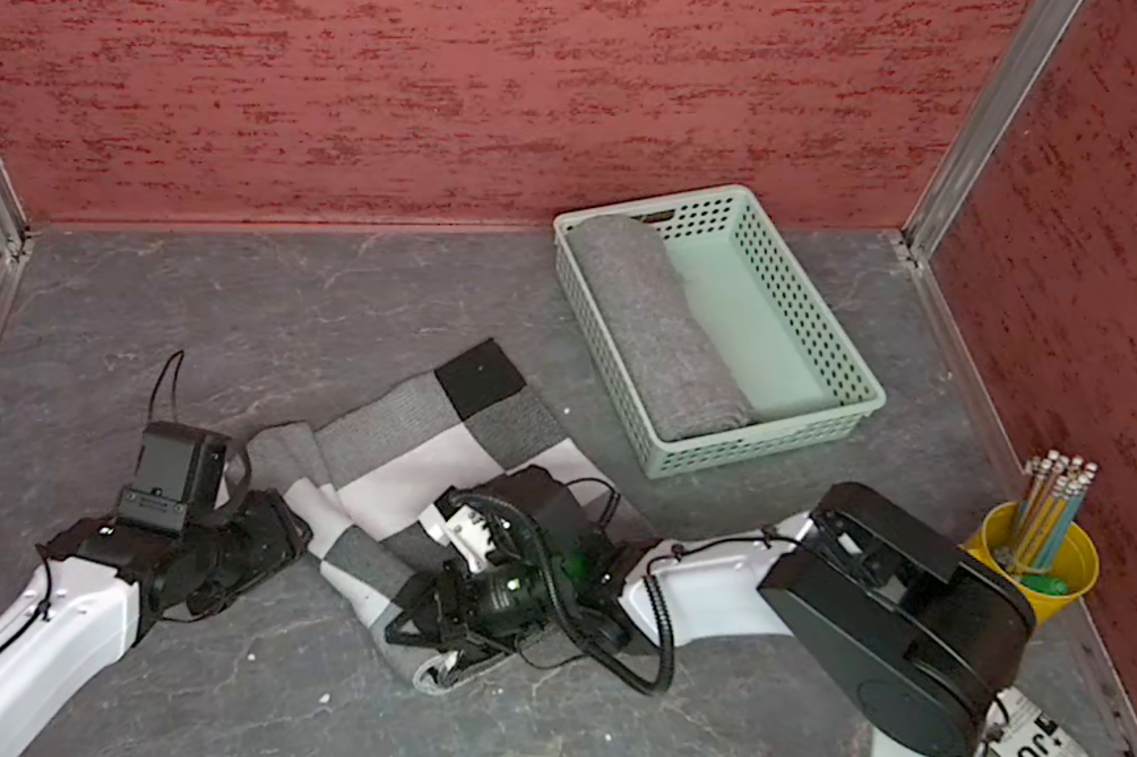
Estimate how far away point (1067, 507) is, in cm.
81.2
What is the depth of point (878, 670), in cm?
49.5
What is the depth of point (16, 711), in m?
0.497
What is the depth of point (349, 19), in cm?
101.6
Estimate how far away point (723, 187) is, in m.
1.189
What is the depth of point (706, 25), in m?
1.028
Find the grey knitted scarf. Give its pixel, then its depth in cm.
(631, 266), 108.8 cm
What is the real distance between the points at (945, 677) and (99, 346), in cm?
91.6
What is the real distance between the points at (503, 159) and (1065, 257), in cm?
61.9
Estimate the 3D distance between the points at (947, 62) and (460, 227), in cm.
59.6
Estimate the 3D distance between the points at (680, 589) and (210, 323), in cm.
68.9
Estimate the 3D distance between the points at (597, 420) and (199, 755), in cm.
51.9
